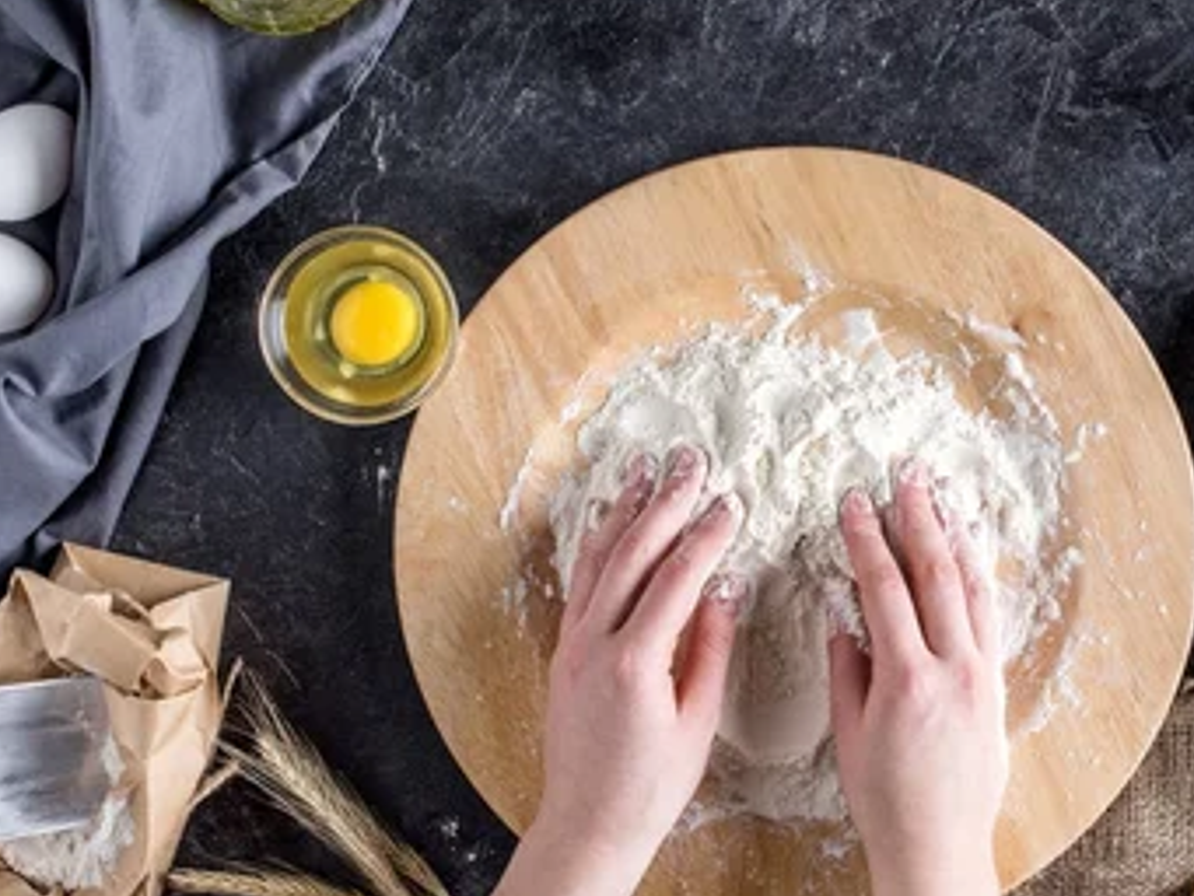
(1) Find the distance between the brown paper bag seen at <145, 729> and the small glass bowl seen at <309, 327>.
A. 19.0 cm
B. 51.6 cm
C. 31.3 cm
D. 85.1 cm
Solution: A
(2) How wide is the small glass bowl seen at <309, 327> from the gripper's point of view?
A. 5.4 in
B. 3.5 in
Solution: B
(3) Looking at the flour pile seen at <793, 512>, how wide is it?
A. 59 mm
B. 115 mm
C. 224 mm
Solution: C
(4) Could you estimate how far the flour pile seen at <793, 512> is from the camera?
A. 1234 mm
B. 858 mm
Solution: A
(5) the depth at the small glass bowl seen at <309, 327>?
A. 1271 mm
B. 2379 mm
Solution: A
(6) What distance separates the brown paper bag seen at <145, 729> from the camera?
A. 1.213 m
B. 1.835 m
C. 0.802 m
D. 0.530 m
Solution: A
